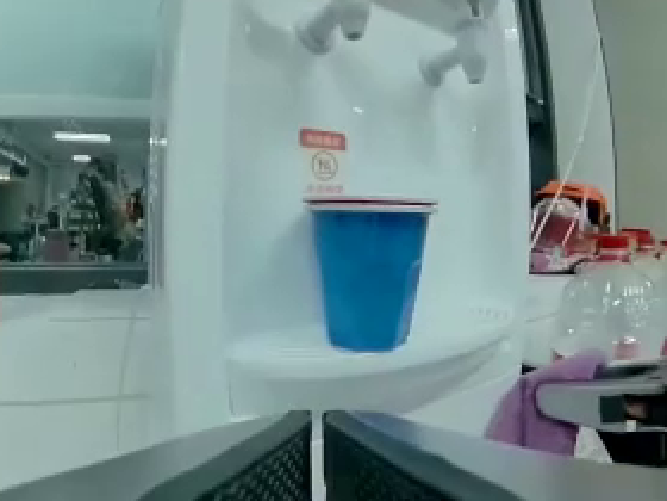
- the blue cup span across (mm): 50
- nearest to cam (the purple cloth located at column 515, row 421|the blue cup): blue cup
